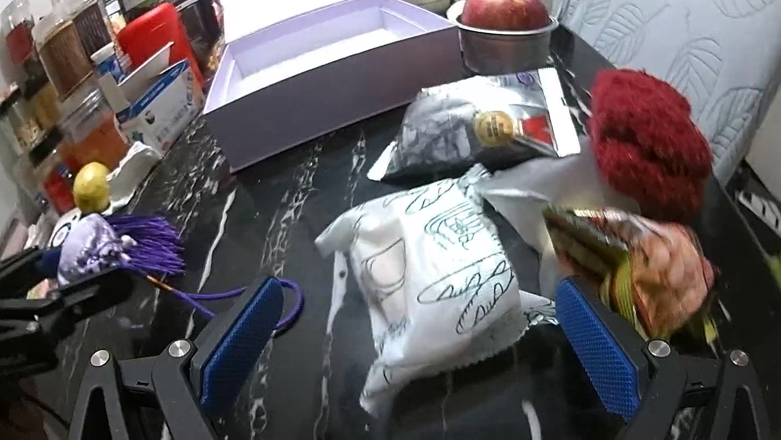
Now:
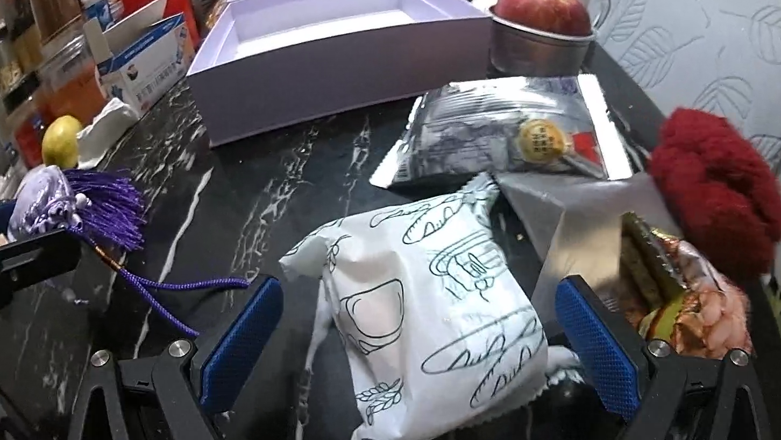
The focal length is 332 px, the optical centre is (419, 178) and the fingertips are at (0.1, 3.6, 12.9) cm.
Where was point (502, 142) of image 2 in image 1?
[463, 132]
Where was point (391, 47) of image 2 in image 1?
[375, 66]
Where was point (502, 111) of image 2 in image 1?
[461, 107]
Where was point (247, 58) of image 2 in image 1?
[253, 93]
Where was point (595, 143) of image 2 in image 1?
[547, 125]
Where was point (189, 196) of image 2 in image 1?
[218, 217]
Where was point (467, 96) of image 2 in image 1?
[434, 98]
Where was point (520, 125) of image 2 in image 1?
[475, 116]
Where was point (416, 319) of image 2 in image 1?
[414, 266]
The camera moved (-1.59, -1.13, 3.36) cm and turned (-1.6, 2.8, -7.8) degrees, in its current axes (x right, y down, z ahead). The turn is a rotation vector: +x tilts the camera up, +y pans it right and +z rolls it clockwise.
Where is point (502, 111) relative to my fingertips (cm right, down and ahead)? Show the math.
In image 1: (461, 107)
Lens distortion: small
Corrected for the turn = (461, 107) rotated by (1.6, -2.8, 7.8) degrees = (455, 103)
Disparity in x = 455 − 502 = -47 px
Pixels from centre = 455 − 419 = 36 px
Depth = (focal length × move right − pixels from centre × move ahead) / disparity = (332 × (-1.59) − 36 × 3.36) / (-47) = (-527.88 − 120.96) / (-47) = -648.84 / (-47) = 13.8 cm
Right of the camera ≈ 3.6 cm
Down from the camera ≈ -2.9 cm
From the fingertips = (right, down, depth) − fingertips = (3.6, -2.9, 13.8) − (0.1, 3.6, 12.9) = (3.5, -6.5, 0.9) cm
Between the fingers? no
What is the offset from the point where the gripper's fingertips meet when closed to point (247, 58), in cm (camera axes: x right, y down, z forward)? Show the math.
In image 1: (253, 93)
Lens distortion: too large to triangulate
Estimated depth ≈ 17.6 cm
Right of the camera ≈ -10.7 cm
Down from the camera ≈ -7.4 cm
From the fingertips = (right, down, depth) − fingertips = (-10.7, -7.4, 17.6) − (0.1, 3.6, 12.9) = (-10.8, -11.0, 4.7) cm
Between the fingers? no
